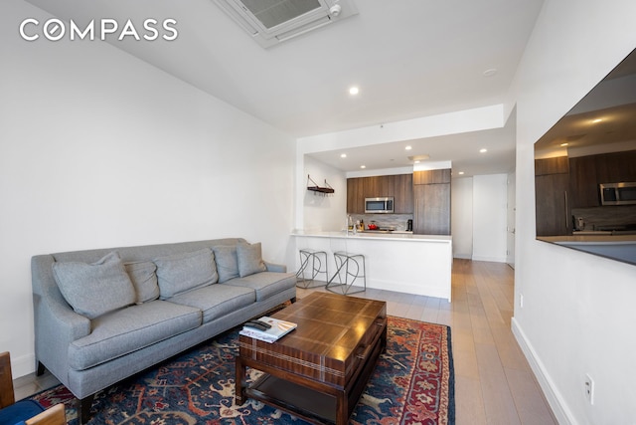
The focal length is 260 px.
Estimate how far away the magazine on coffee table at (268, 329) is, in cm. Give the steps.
Edge pixels: (239, 333), (297, 324)
Physical span ≈ 37.9 cm
Apparent span = √((297 - 239)² + (333 - 324)²) = 59 px
Depth = focal length × physical span / apparent span = 260 × 37.9 / 59 = 167.0 cm
